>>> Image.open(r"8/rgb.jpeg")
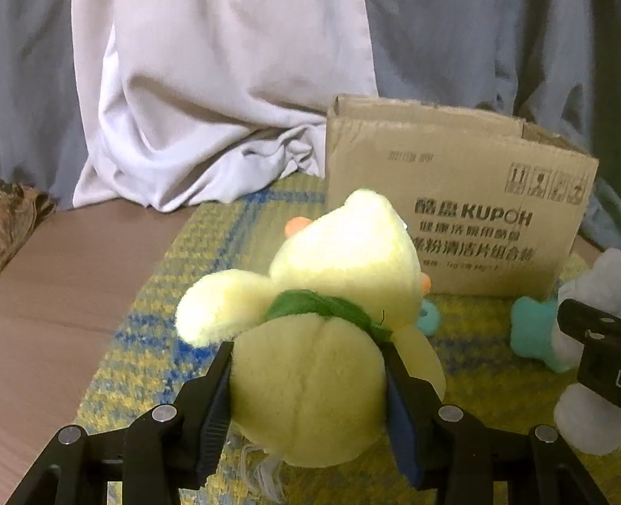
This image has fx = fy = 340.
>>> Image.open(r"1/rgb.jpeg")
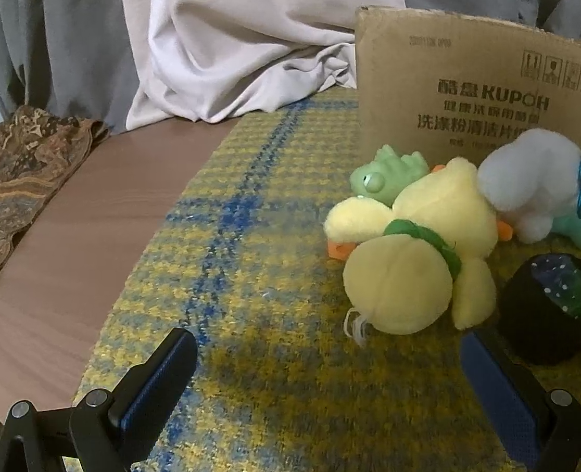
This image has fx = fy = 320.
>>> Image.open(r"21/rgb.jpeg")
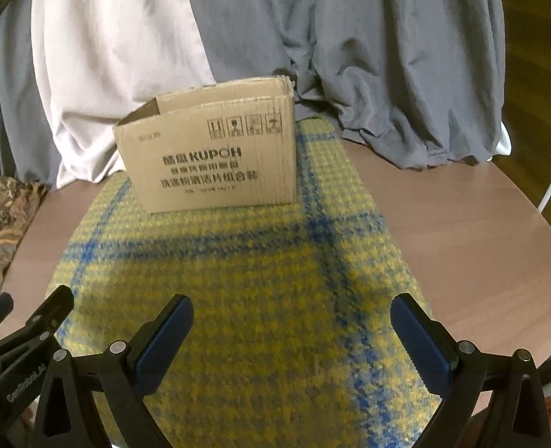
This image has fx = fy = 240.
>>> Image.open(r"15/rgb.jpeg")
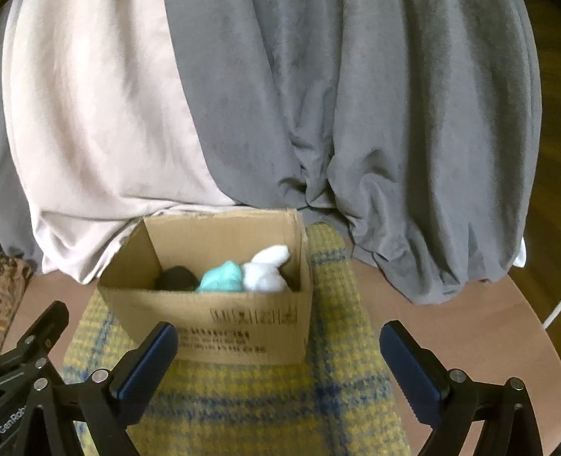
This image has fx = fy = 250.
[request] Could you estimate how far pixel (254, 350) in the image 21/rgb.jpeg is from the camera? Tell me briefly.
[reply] Seen from the camera, pixel (254, 350) in the image 21/rgb.jpeg lies at a depth of 195 millimeters.
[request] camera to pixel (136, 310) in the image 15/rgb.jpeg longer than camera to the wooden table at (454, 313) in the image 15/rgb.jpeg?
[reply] Nope
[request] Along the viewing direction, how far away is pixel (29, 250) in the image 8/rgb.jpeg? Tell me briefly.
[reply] The camera is separated from pixel (29, 250) in the image 8/rgb.jpeg by 387 millimeters.
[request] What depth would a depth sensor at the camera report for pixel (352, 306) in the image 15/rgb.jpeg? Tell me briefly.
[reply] Along the camera's viewing axis, pixel (352, 306) in the image 15/rgb.jpeg is 373 millimeters out.
